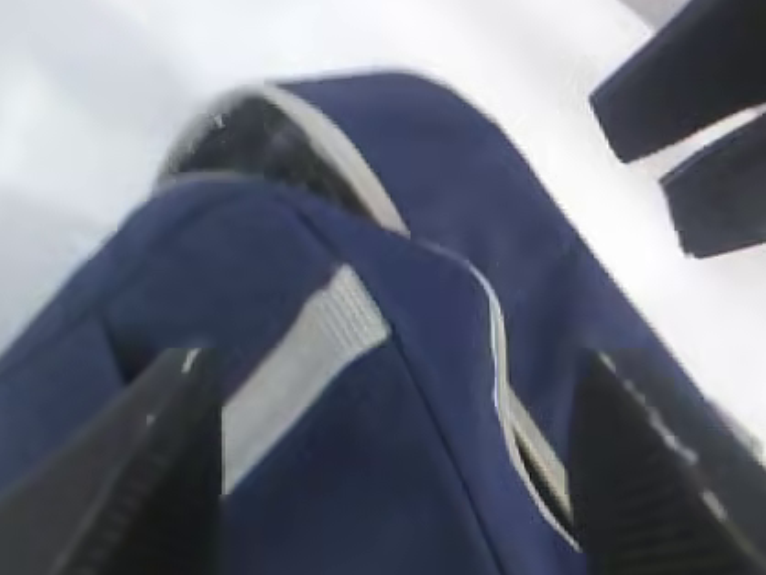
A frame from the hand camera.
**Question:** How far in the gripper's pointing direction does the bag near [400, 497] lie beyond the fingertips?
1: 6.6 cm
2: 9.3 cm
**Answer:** 1

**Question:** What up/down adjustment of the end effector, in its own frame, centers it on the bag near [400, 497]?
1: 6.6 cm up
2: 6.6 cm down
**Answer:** 2

